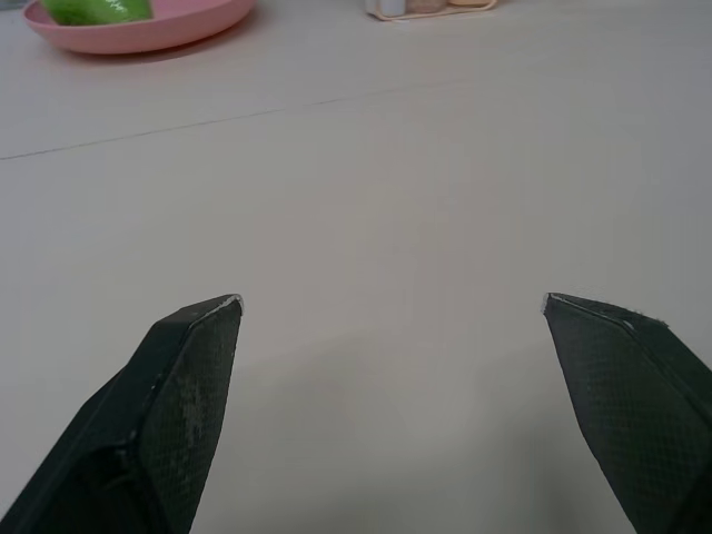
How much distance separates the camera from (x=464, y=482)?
10.0cm

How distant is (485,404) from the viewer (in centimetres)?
11.3

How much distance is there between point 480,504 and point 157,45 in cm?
36.3

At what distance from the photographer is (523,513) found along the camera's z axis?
0.292 ft

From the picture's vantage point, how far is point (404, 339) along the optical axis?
0.133 meters

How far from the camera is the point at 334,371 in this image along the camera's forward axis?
0.405ft

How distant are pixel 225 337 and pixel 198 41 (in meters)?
0.371

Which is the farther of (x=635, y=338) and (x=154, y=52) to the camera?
(x=154, y=52)

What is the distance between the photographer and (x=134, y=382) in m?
0.063

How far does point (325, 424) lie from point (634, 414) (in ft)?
0.226

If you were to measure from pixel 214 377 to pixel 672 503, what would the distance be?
0.076m

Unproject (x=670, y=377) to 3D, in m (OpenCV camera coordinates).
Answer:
(0.047, 0.016, 0.063)

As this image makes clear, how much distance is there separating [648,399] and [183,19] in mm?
361

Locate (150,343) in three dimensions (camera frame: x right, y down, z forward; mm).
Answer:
(-33, 12, 71)

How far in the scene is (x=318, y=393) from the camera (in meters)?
0.117

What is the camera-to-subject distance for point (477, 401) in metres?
0.114

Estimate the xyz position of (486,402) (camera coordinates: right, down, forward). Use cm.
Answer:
(3.5, 3.5, 11.3)

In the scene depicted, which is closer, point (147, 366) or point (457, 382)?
point (147, 366)

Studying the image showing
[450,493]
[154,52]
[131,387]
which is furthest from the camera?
[154,52]

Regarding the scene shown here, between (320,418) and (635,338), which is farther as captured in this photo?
(320,418)

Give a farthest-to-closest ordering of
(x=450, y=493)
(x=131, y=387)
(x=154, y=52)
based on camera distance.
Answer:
(x=154, y=52) > (x=450, y=493) > (x=131, y=387)

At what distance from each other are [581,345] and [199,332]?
2.77 inches

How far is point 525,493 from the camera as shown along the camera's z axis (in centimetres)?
9.2
